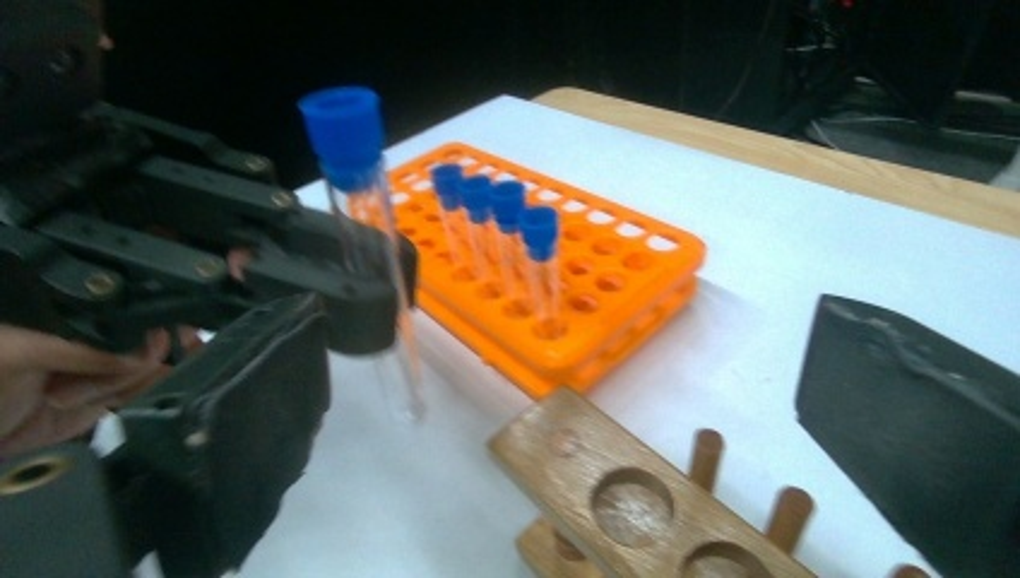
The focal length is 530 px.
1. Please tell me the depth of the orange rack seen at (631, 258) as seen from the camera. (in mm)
Estimated at 289 mm.
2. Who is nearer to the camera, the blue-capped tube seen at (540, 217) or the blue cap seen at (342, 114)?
The blue cap is closest.
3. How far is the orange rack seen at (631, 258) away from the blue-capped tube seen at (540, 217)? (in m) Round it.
Just about 0.10 m.
